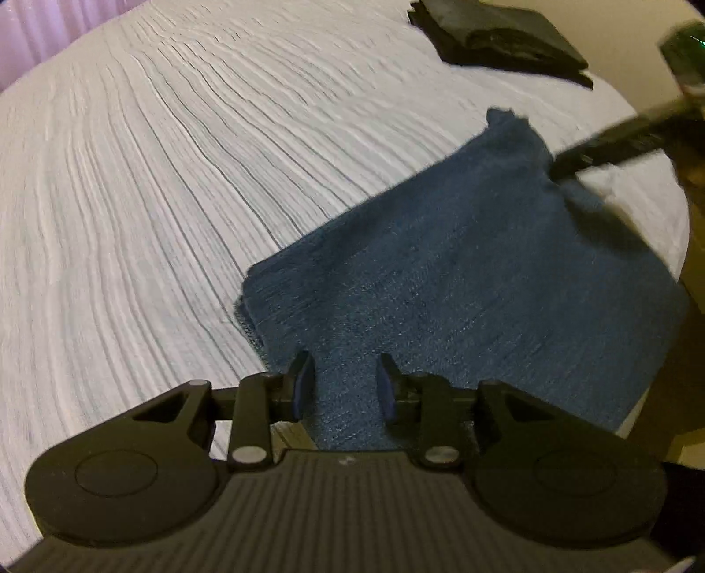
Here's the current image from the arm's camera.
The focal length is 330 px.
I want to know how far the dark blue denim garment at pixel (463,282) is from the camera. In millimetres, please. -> Roughly 193 millimetres from the viewpoint.
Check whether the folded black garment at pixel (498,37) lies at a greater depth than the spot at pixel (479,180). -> Yes.
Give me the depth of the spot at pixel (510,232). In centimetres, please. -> 21.0 centimetres from the camera.
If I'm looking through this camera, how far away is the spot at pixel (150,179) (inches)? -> 9.6 inches from the camera.
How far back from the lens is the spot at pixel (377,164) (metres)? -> Approximately 0.257 metres.
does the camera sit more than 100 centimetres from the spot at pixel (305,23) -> No.
